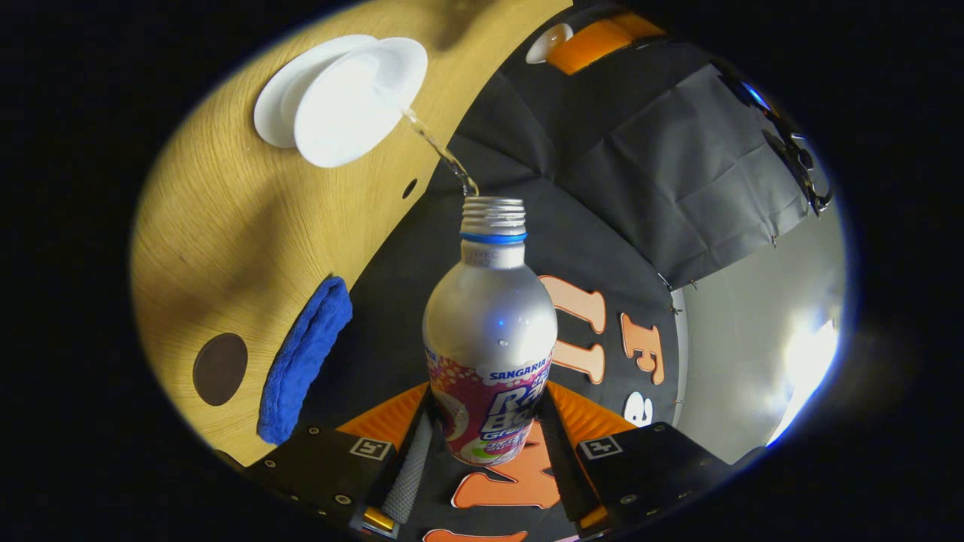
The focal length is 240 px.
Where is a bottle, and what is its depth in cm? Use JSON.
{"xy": [490, 311], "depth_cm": 7.9}
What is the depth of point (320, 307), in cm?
31.0
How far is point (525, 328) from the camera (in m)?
0.079
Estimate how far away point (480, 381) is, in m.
0.080
